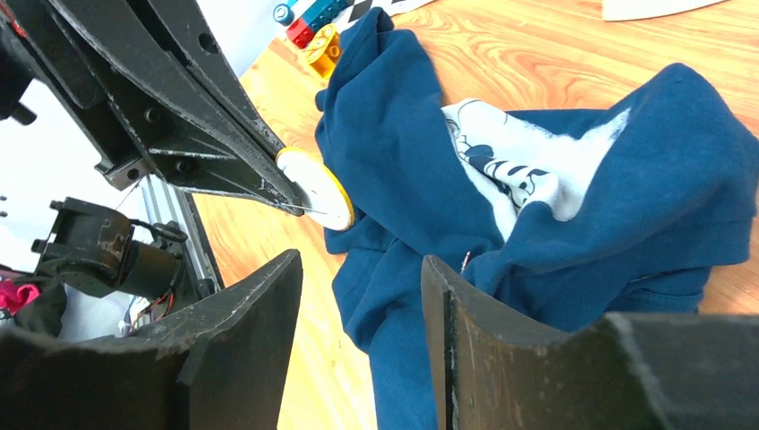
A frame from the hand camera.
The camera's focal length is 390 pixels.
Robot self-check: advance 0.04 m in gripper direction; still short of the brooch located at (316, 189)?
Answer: Nope
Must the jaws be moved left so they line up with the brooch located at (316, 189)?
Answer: Yep
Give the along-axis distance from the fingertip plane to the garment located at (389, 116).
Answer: 227 mm
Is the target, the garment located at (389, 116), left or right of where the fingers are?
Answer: Right
